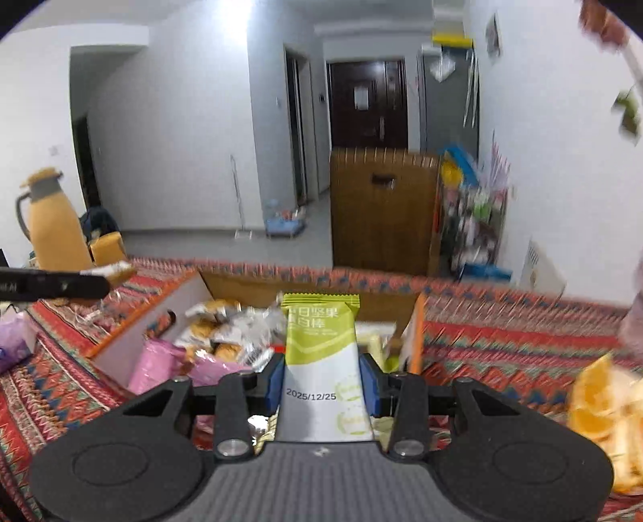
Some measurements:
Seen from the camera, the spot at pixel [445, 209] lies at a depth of 210.8 centimetres.
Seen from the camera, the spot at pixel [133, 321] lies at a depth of 31.8 centimetres.
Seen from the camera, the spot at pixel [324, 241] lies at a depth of 268.3 centimetres.
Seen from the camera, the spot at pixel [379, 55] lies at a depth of 331.9 centimetres.
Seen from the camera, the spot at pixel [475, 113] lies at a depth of 208.1 centimetres.
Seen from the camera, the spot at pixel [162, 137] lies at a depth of 261.7 centimetres.
